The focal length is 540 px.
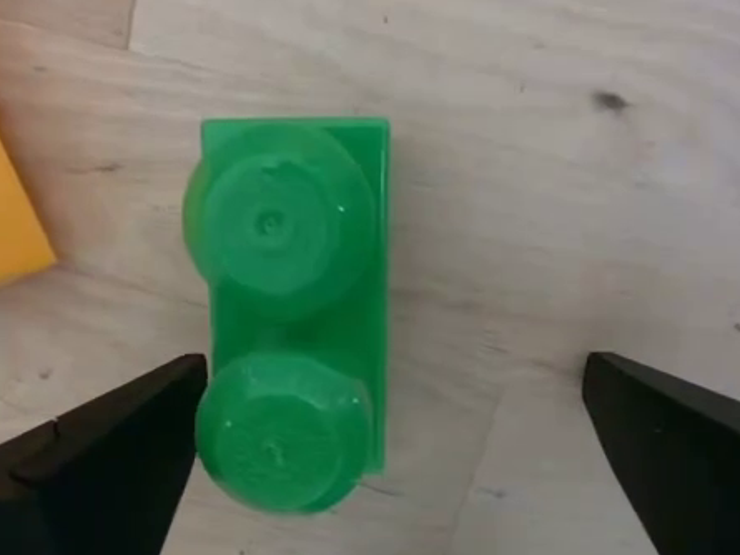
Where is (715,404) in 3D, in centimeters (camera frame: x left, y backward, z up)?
(-5.1, -8.1, -1.9)

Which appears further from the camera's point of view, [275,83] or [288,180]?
[275,83]

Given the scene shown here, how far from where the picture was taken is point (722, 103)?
0.342 feet

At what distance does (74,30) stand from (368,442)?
96 mm

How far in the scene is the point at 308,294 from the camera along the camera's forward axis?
80 millimetres

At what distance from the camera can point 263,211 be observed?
0.08m

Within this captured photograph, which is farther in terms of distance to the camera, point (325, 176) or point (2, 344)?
point (2, 344)

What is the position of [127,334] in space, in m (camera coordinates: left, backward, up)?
(0.053, -0.113, -0.012)

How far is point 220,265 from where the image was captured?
7.8cm

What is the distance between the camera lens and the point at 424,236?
0.11 meters

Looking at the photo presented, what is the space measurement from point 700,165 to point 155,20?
109 millimetres

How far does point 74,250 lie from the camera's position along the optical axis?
110mm

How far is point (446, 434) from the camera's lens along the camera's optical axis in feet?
0.38

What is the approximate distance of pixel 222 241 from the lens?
77 millimetres

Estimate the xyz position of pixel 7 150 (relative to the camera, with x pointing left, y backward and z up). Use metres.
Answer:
(0.075, -0.106, 0.026)

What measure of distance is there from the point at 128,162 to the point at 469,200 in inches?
2.73

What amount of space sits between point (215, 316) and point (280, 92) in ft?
0.15

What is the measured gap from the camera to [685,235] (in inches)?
4.28

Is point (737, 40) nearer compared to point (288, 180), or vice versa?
point (288, 180)

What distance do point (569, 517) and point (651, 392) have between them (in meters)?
0.05
